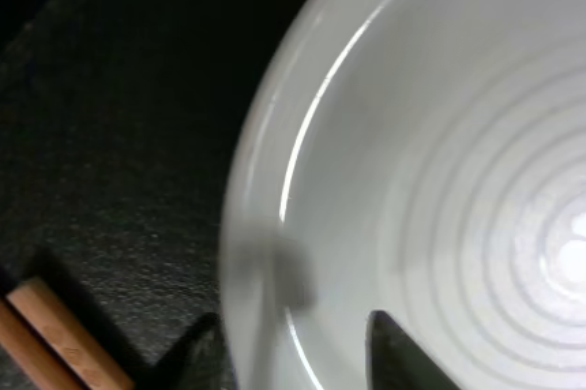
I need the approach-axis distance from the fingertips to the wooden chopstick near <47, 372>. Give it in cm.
0.7 centimetres
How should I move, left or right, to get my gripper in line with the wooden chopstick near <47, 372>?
left
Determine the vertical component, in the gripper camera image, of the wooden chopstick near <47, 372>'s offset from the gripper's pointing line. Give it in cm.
down by 2.1 centimetres
